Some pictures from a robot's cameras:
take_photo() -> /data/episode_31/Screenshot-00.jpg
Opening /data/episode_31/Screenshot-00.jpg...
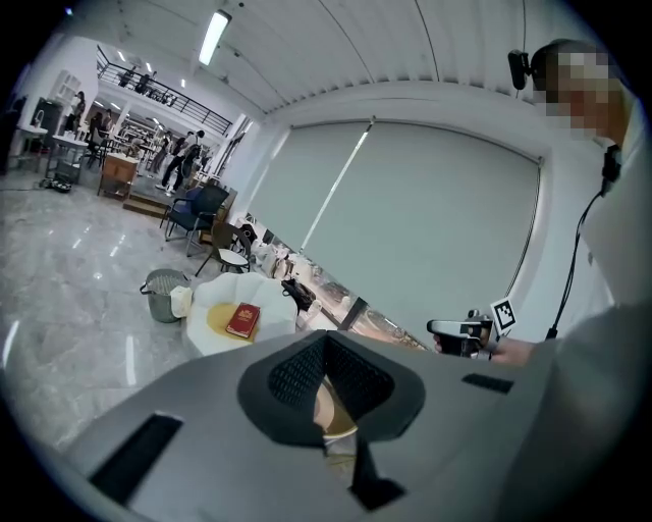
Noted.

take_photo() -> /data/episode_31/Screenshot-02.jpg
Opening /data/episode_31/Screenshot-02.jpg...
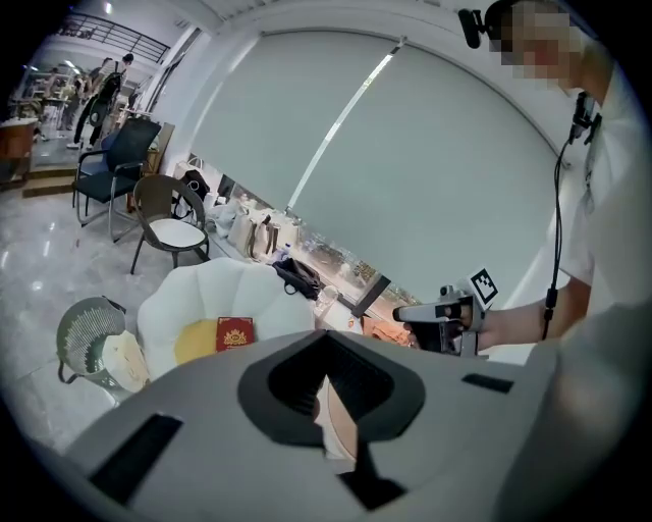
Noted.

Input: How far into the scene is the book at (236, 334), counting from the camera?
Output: 62.3 cm
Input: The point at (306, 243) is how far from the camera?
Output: 153.6 cm
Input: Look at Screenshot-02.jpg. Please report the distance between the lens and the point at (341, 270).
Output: 152.6 cm
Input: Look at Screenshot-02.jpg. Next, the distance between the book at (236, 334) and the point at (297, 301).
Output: 34.1 cm
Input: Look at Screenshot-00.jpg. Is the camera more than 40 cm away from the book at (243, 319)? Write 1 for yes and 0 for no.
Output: 1
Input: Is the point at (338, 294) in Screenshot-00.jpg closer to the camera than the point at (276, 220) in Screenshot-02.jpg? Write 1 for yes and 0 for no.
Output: 0
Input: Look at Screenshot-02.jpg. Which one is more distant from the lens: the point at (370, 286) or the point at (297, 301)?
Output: the point at (370, 286)
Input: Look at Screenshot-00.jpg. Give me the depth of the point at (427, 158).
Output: 107.7 cm
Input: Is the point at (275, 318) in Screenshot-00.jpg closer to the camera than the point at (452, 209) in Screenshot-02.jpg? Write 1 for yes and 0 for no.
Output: 0
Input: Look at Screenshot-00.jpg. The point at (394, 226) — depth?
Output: 116.9 cm
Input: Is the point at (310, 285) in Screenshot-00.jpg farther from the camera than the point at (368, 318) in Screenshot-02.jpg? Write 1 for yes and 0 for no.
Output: 1
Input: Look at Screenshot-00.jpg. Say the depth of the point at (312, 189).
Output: 176.3 cm
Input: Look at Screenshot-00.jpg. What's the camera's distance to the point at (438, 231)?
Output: 98.0 cm
